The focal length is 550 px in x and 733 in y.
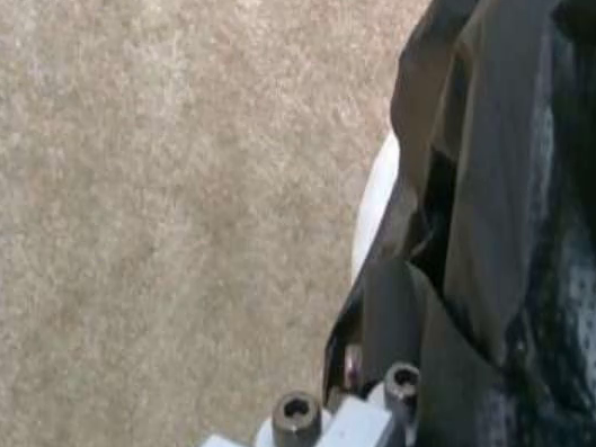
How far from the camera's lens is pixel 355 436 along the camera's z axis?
0.08 m

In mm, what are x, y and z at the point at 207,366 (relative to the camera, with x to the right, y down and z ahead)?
(-59, 72, 383)

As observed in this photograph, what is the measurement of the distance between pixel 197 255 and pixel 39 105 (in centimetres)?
13.4

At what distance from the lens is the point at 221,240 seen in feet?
1.36

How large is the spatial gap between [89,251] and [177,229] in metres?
0.06

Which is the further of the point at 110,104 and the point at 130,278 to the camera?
the point at 110,104

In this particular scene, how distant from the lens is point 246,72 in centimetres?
46.8

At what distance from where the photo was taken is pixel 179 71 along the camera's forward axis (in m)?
0.46

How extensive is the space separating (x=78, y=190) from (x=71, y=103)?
0.05 m

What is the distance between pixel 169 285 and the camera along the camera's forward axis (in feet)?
1.30

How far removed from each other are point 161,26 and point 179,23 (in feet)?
0.05

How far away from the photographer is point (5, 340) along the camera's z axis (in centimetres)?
36.7

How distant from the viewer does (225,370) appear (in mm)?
384

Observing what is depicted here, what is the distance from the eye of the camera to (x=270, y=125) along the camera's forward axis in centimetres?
45.7

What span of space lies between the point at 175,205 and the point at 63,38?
0.13 metres

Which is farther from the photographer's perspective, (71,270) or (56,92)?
(56,92)

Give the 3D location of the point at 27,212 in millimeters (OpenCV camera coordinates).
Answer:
(-174, -5, 395)

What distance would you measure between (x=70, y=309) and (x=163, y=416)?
0.08 metres

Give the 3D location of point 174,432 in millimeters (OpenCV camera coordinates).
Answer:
(-77, 100, 365)

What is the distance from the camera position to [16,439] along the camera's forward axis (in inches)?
13.75
